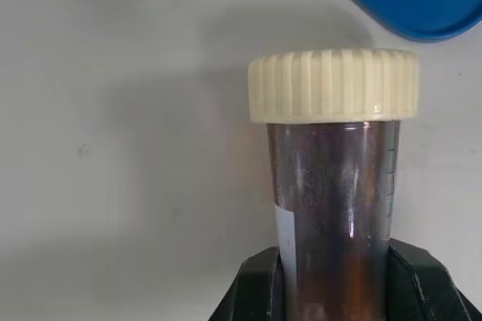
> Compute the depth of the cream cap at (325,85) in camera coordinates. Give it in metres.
Depth: 0.07 metres.
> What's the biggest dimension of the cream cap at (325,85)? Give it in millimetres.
It measures roughly 32 millimetres.
